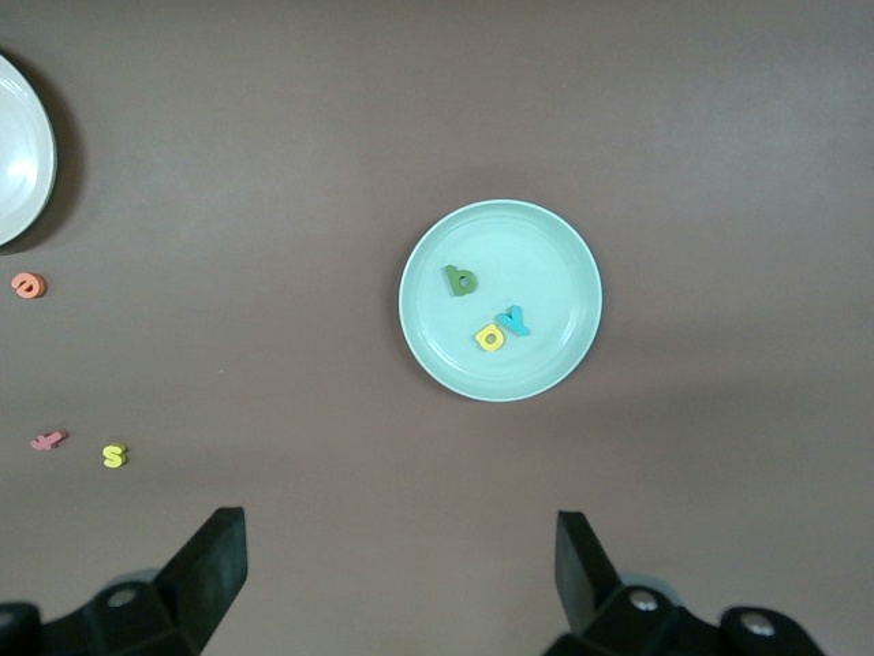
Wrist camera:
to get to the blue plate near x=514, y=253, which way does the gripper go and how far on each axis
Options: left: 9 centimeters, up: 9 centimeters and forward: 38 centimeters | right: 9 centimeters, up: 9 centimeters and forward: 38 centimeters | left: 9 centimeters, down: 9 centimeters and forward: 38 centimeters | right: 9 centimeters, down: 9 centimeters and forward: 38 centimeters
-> right: 9 centimeters, up: 9 centimeters and forward: 38 centimeters
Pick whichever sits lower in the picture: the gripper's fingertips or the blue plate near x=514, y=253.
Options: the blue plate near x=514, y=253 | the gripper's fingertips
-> the gripper's fingertips
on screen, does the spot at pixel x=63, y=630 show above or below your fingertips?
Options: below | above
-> below
